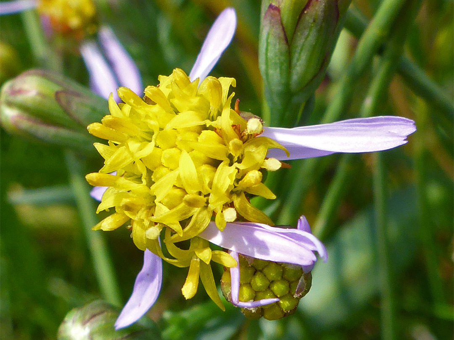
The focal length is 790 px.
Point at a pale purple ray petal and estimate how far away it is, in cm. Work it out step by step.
Position in the image: (341, 136)
Edge pixels: (262, 135), (414, 129)
Apparent size = √((414 − 262)² + (135 − 129)²) = 152 px
Physical size ≈ 1.0 cm
Depth = focal length × physical size / apparent size = 790 × 1.0 / 152 = 5.2 cm
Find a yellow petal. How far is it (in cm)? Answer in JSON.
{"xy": [210, 284], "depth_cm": 5.4}
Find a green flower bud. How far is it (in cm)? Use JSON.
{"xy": [268, 287], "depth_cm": 5.3}
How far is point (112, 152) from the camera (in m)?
0.06
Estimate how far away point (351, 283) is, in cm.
7.9
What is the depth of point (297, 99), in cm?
5.9
